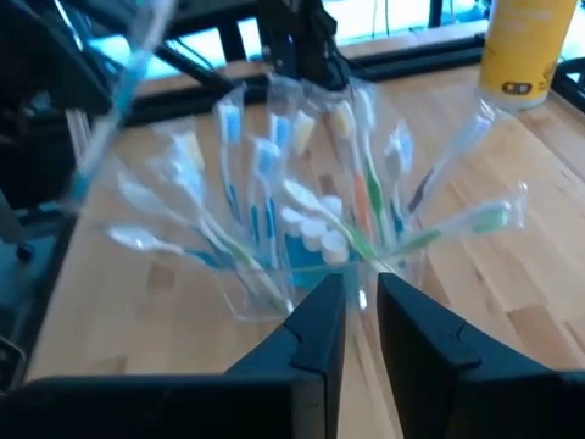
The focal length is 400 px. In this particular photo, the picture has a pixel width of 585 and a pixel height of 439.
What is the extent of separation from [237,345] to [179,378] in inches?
13.91

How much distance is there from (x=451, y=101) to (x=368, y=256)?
40.6cm

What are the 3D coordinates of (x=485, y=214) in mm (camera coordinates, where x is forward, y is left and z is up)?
(248, -127, 4)

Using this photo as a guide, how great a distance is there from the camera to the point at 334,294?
0.088 m

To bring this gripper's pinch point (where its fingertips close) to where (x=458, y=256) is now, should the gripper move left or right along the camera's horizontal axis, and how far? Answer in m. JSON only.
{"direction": "right", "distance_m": 0.155}

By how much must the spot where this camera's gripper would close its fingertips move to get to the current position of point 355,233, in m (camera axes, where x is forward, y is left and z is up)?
(0.212, -0.031, 0.007)

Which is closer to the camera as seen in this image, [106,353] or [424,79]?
[106,353]

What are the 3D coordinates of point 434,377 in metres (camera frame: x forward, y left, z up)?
(0.063, -0.024, -0.026)

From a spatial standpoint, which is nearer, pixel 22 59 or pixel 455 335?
pixel 455 335

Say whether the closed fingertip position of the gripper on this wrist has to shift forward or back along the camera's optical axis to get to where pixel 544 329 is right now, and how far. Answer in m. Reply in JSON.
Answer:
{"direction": "forward", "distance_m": 0.224}

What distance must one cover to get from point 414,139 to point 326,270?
0.307 m

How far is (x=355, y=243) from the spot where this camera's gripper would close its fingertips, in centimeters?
21.2

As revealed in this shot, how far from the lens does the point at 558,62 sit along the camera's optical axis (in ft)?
1.925

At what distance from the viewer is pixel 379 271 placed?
337mm

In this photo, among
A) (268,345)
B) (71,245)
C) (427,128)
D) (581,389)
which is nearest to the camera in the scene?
(581,389)

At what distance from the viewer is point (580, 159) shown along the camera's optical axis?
0.473 metres

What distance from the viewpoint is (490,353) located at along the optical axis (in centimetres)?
6.0

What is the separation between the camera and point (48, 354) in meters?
0.396

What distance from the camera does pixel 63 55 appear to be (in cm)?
29.3

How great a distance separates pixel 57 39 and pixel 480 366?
1.102 ft

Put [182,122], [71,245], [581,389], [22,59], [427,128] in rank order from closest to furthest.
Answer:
[581,389] → [22,59] → [71,245] → [427,128] → [182,122]

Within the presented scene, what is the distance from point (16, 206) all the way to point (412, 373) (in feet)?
4.638

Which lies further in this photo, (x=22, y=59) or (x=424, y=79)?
(x=424, y=79)

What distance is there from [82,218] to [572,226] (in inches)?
23.28

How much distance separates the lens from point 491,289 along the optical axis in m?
0.368

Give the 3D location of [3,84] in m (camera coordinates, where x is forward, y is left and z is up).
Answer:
(0.303, 0.210, 0.098)

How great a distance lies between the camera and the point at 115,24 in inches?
22.75
